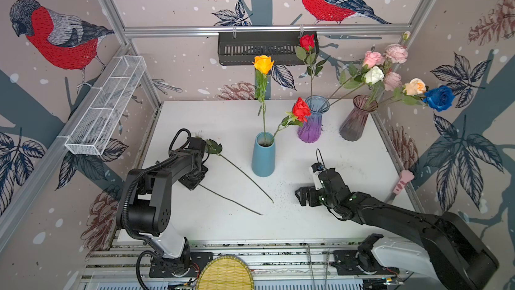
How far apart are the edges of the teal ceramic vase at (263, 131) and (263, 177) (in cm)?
22.5
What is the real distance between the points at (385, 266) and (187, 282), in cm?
58.9
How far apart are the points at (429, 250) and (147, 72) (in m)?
1.23
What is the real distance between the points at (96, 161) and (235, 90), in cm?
71.1
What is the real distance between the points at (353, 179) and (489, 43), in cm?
61.2
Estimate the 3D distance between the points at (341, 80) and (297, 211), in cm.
53.0
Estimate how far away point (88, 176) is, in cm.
77.7
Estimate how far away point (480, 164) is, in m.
0.66
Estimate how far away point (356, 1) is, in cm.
90.6
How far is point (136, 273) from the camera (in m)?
0.69
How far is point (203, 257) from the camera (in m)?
0.76
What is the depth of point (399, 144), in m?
1.06
